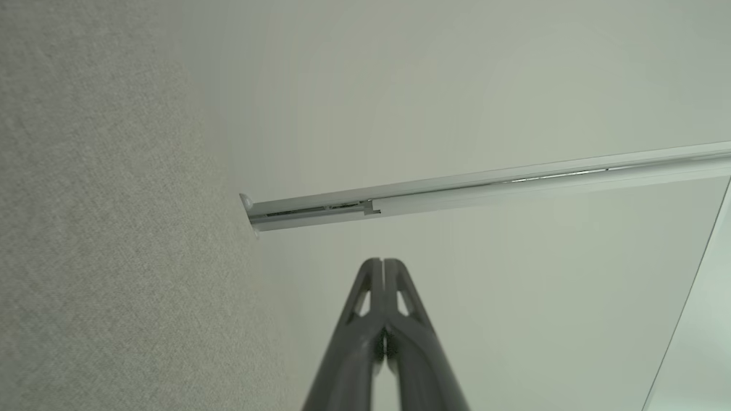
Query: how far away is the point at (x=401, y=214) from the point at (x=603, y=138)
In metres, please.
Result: Estimated: 0.430m.
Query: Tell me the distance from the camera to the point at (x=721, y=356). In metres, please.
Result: The camera is 0.915m from the point at (x=721, y=356).
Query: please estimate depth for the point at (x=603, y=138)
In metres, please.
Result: Its depth is about 0.684m.
